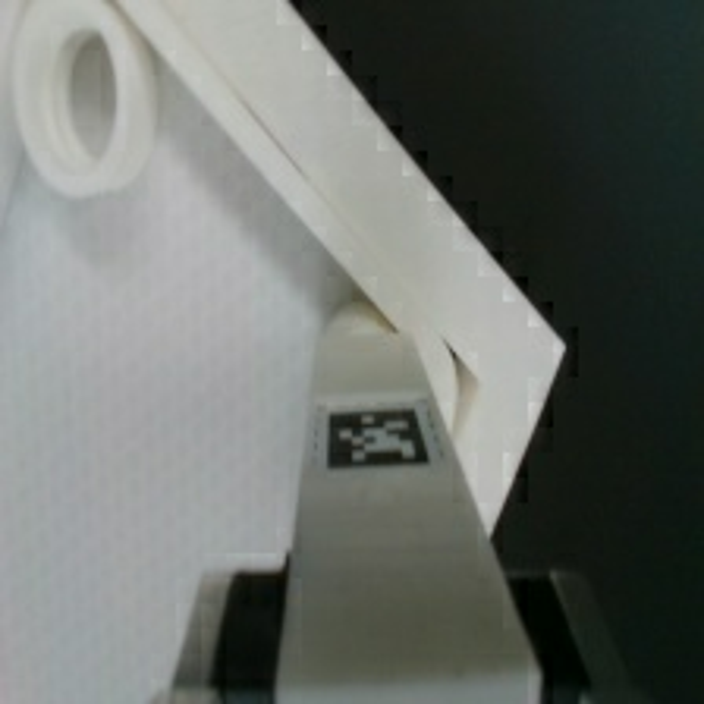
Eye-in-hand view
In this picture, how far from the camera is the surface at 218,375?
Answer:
18.2 cm
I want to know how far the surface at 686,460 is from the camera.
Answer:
19.6 cm
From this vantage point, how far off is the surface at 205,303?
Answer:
17.8 cm
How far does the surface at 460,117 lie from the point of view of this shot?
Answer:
17.6 cm
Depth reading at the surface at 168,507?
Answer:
18.7 cm
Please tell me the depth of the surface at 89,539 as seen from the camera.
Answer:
18.7 cm
